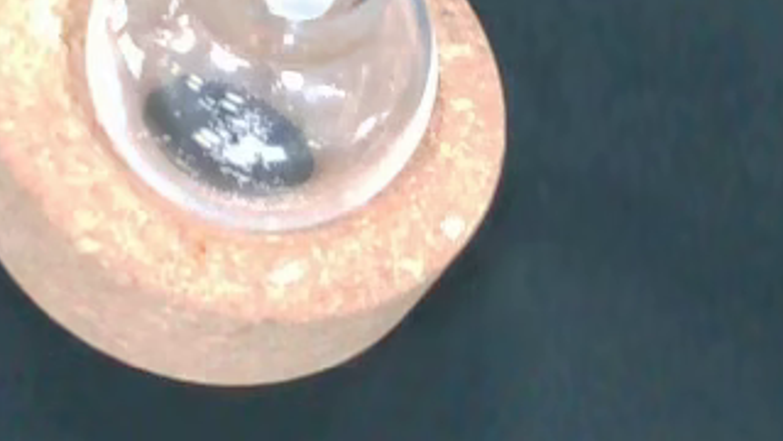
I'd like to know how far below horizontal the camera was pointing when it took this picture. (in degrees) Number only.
58
